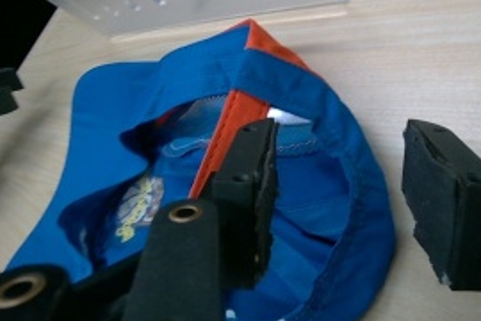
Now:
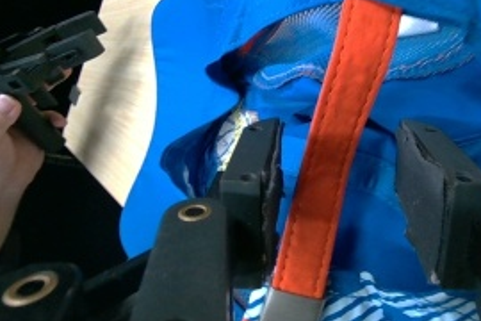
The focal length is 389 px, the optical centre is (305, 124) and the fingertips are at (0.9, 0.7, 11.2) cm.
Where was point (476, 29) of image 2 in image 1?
[322, 123]
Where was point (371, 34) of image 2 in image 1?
[245, 119]
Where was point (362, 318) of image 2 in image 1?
out of view
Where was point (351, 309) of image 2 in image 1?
out of view
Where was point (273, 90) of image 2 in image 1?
[177, 158]
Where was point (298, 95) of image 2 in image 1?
[195, 164]
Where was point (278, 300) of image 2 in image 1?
out of view
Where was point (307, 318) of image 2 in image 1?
out of view
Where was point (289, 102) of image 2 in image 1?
[189, 170]
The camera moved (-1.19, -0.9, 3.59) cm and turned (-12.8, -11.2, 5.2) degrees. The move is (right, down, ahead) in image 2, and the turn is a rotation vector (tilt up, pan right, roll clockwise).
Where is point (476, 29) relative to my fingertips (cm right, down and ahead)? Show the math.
Match in image 1: (322, 123)
Lens distortion: small
Corrected for the turn = (322, 123) rotated by (12.8, 11.2, -5.2) degrees = (397, 28)
Parallax in x = 397 - 476 = -79 px
Pixels from centre = 397 - 305 = 92 px
Depth = (focal length * move right - pixels from centre * move ahead) / parallax = (389 * (-1.19) - 92 * 3.59) / (-79) = (-462.91 - 330.28) / (-79) = -793.19 / (-79) = 10.0 cm
Right of the camera = (x - centre x) * depth / focal length = (476 - 305) * 10.0 / 389 = 4.4 cm
Down from the camera = (y - centre y) * depth / focal length = (29 - 124) * 10.0 / 389 = -2.4 cm
Offset = (right, down, depth) - fingertips = (4.4, -2.4, 10.0) - (0.9, 0.7, 11.2) = (3.5, -3.1, -1.2) cm
Is that point where the fingertips would close? no
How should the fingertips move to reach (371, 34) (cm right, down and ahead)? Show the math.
Match in image 1: (245, 119)
Lens distortion: small
Corrected for the turn = (245, 119) rotated by (12.8, 11.2, -5.2) degrees = (317, 33)
Parallax in x = 317 - 371 = -54 px
Pixels from centre = 317 - 305 = 12 px
Depth = (focal length * move right - pixels from centre * move ahead) / parallax = (389 * (-1.19) - 12 * 3.59) / (-54) = (-462.91 - 43.08) / (-54) = -505.99 / (-54) = 9.4 cm
Right of the camera = (x - centre x) * depth / focal length = (371 - 305) * 9.4 / 389 = 1.6 cm
Down from the camera = (y - centre y) * depth / focal length = (34 - 124) * 9.4 / 389 = -2.2 cm
Offset = (right, down, depth) - fingertips = (1.6, -2.2, 9.4) - (0.9, 0.7, 11.2) = (0.7, -2.9, -1.8) cm
Is that point where the fingertips would close? no
